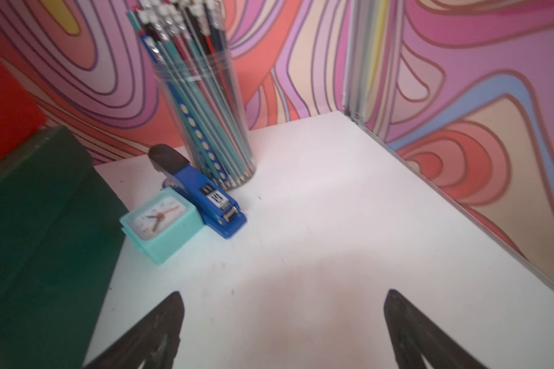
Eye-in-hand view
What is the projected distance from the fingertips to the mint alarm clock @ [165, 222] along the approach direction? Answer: 111 millimetres
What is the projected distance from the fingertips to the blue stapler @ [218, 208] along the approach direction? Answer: 117 millimetres
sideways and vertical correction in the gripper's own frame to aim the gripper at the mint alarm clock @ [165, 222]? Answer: Left: 126 millimetres, then down: 39 millimetres
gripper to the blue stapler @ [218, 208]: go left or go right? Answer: Left
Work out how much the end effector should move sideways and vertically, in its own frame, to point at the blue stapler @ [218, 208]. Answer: Left: 71 millimetres, then down: 27 millimetres
